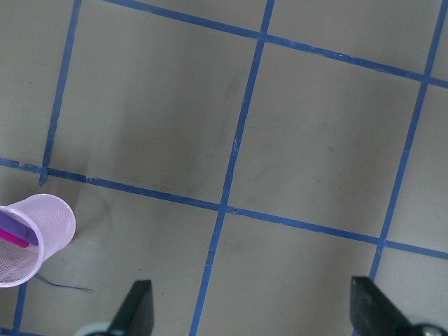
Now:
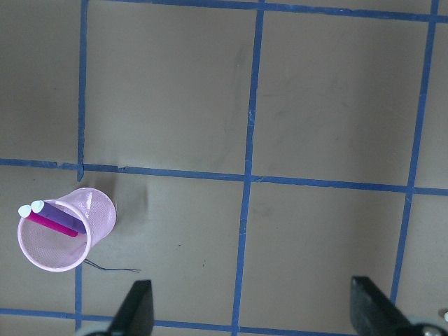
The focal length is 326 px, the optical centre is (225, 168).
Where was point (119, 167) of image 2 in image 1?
[87, 177]
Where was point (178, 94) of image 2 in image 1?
[164, 110]
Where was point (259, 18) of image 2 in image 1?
[258, 48]
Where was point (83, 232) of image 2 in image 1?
[36, 244]
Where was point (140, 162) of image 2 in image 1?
[111, 175]
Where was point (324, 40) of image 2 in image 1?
[319, 82]
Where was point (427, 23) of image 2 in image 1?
[419, 83]
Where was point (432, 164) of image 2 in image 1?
[405, 220]
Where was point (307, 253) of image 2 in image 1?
[272, 294]
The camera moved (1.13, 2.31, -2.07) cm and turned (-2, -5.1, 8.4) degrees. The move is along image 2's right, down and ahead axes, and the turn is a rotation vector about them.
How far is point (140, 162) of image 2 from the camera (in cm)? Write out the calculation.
In image 1: (111, 175)
Lens distortion: small
Without the rotation = (111, 175) rotated by (2, 5.1, -8.4) degrees = (144, 178)
Parallax in y = 178 − 162 = 16 px
Pixels from centre = 178 − 168 = 10 px
Depth = (focal length × move down − pixels from centre × move ahead) ÷ parallax = (326 × 2.31 − 10 × (-2.07)) ÷ 16 = (753.06 − (-20.7)) ÷ 16 = 773.76 ÷ 16 = 48.4 cm
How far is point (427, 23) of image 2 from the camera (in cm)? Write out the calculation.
In image 1: (419, 83)
Lens distortion: small
Without the rotation = (419, 83) rotated by (2, 5.1, -8.4) degrees = (446, 34)
Parallax in x = 446 − 427 = 19 px
Pixels from centre = 446 − 225 = 221 px
Depth = (focal length × move right − pixels from centre × move ahead) ÷ parallax = (326 × 1.13 − 221 × (-2.07)) ÷ 19 = (368.38 − (-457.47)) ÷ 19 = 825.85 ÷ 19 = 43.5 cm
